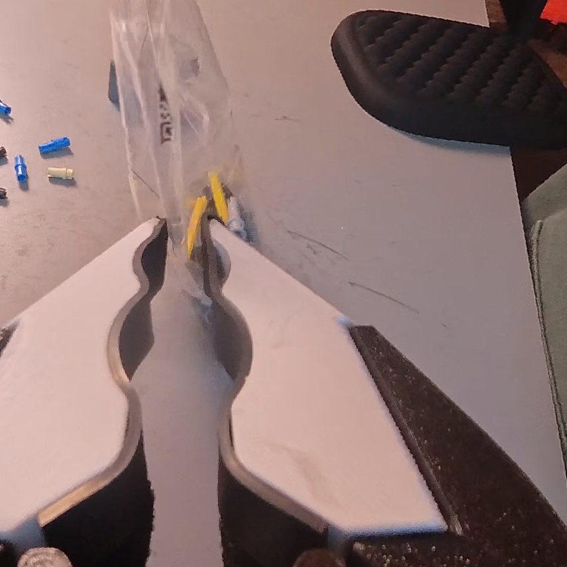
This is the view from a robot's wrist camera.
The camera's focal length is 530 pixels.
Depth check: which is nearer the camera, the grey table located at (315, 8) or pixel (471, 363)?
Pixel (471, 363) is closer to the camera.
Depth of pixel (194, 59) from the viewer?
About 0.134 metres.
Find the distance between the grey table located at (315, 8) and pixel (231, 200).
0.348 metres or so.
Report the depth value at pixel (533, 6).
Roughly 1.091 metres from the viewpoint.
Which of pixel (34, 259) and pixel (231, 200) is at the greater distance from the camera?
pixel (34, 259)
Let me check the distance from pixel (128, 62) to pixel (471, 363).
Somewhere around 0.211 metres.
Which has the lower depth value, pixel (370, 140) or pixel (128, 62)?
Pixel (128, 62) is in front.
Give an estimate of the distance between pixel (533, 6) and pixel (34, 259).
I get 1.156 metres.
